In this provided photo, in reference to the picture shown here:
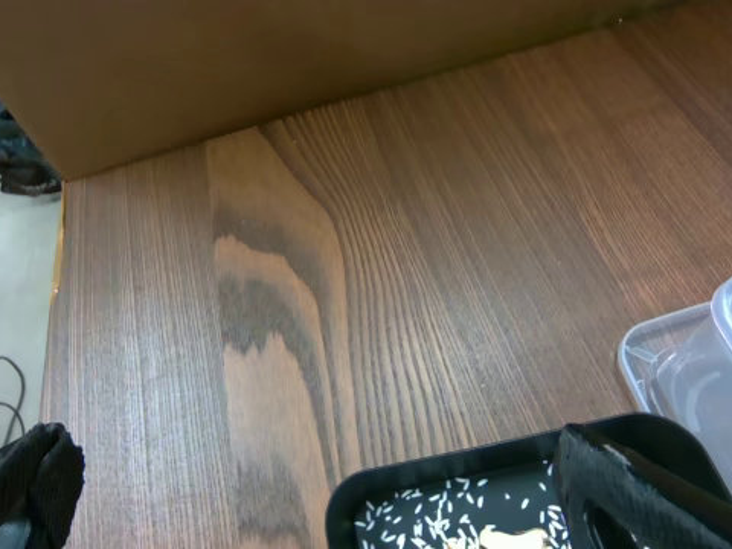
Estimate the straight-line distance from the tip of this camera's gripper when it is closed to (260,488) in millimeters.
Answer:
233

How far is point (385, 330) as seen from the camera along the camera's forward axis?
1.116 ft

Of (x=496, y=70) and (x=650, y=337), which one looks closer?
(x=650, y=337)

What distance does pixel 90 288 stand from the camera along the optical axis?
1.263ft

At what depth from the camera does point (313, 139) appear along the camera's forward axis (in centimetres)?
43.3

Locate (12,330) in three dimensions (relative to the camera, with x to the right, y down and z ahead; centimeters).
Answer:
(-97.4, 15.4, 127.1)

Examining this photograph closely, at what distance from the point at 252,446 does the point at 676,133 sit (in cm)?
38.1

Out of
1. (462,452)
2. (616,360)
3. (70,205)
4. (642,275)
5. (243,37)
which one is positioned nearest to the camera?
(462,452)

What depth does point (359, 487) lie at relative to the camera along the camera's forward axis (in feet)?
0.86

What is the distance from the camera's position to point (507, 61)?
44.9cm

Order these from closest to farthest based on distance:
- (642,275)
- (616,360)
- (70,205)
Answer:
1. (616,360)
2. (642,275)
3. (70,205)

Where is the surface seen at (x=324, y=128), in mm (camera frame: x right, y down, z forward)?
(-38, -129, 437)

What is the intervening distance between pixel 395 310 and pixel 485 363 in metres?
0.07

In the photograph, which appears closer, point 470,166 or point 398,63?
point 470,166

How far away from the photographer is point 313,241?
382 mm

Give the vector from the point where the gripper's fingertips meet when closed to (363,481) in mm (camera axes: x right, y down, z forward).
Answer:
(8, 74, 165)

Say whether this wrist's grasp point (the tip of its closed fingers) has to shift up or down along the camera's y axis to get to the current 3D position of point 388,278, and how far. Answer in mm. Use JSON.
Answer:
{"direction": "up", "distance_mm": 31}

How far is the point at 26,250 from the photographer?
140.4 centimetres

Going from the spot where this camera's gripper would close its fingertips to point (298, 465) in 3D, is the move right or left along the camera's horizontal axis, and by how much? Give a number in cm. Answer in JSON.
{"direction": "left", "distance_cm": 3.2}

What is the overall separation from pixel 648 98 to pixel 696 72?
4.6cm

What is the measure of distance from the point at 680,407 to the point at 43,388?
0.42 m

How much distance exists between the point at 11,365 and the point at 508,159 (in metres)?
1.37

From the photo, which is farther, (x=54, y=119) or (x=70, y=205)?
(x=70, y=205)

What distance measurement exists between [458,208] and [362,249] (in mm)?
79

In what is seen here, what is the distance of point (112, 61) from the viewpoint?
1.196 ft

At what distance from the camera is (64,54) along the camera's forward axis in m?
0.35

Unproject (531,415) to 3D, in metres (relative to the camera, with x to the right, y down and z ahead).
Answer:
(0.097, 0.084, 0.304)
